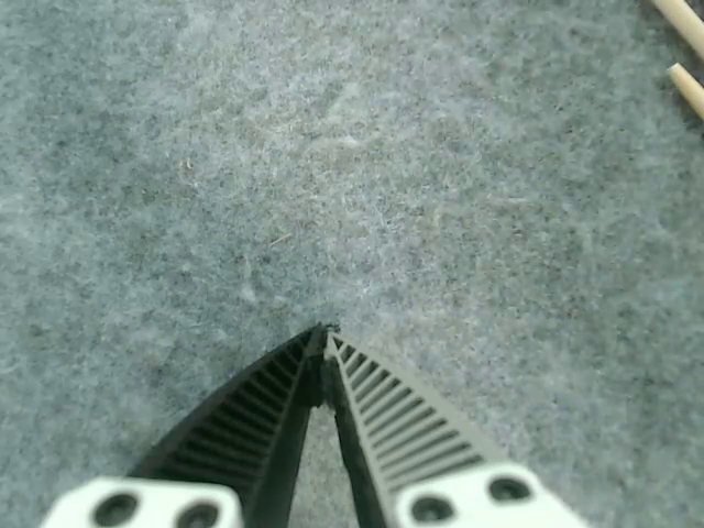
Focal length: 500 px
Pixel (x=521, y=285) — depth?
13.7 centimetres

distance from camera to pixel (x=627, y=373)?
13.4 centimetres

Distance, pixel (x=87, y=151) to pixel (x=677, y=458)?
18.2 centimetres

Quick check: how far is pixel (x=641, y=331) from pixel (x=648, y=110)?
6.3 centimetres

